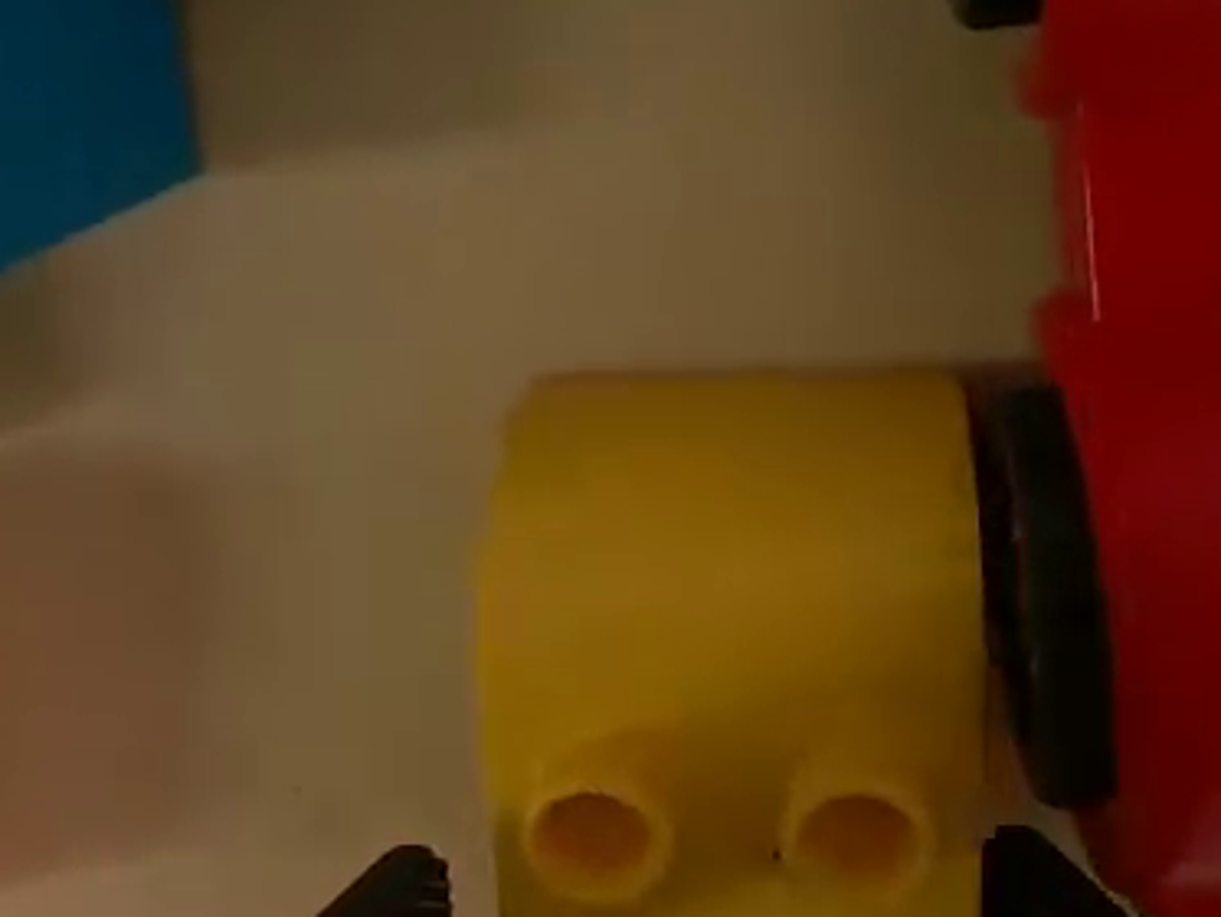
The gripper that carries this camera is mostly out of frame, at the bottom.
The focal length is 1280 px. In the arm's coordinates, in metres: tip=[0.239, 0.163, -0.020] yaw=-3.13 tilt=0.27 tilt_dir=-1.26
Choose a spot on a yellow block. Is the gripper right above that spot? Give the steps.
Yellow block: at (728, 633)
Going straight down, the gripper lands at: (715, 908)
Error right in the image ≈ 0.001 m
Error up in the image ≈ 0.026 m
Image right, in the arm's axes = (cos(yaw), sin(yaw)) = (cos(-3.13), sin(-3.13)) = (-1.000, -0.012)
Image up, in the arm's axes = (-sin(yaw), cos(yaw)) = (0.012, -1.000)
Move = error right * image right + error up * image up = 0.001 * (-1.000, -0.012) + 0.026 * (0.012, -1.000) = (-0.001, -0.026) m
Target = tip + move = (0.239, 0.163) + (-0.001, -0.026) = (0.238, 0.137) m
Distance to move = sqrt((-0.001)^2 + (-0.026)^2) = 0.026 m
Lined up (within 0.02 m)? 0.026 >= 0.02, so no
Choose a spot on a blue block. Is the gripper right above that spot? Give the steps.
Blue block: at (8, 93)
Going straight down, the gripper lands at: (715, 908)
Error right in the image ≈ -0.040 m
Error up in the image ≈ 0.058 m
Image right, in the arm's axes = (cos(yaw), sin(yaw)) = (cos(-3.13), sin(-3.13)) = (-1.000, -0.012)
Image up, in the arm's axes = (-sin(yaw), cos(yaw)) = (0.012, -1.000)
Move = error right * image right + error up * image up = -0.040 * (-1.000, -0.012) + 0.058 * (0.012, -1.000) = (0.041, -0.058) m
Target = tip + move = (0.239, 0.163) + (0.041, -0.058) = (0.280, 0.105) m
Distance to move = sqrt(0.041^2 + (-0.058)^2) = 0.071 m
Lined up (within 0.02 m)? 0.071 >= 0.02, so no
